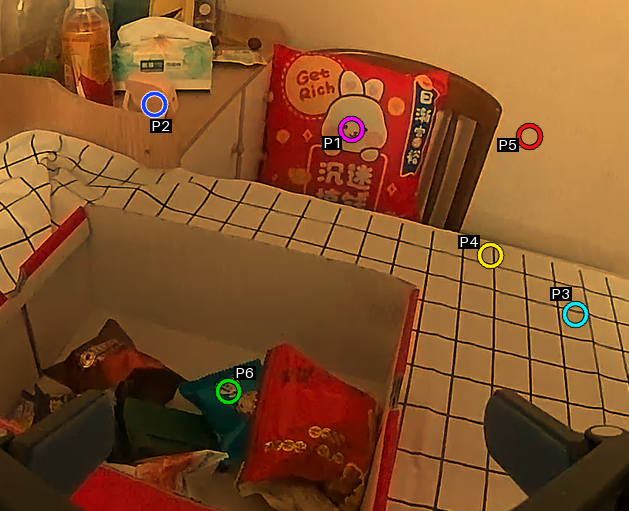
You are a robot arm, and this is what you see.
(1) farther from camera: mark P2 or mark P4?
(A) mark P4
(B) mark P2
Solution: B
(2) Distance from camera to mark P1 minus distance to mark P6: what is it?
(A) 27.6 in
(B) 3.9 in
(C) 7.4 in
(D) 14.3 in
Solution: A
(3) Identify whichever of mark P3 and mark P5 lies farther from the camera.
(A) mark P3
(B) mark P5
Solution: B
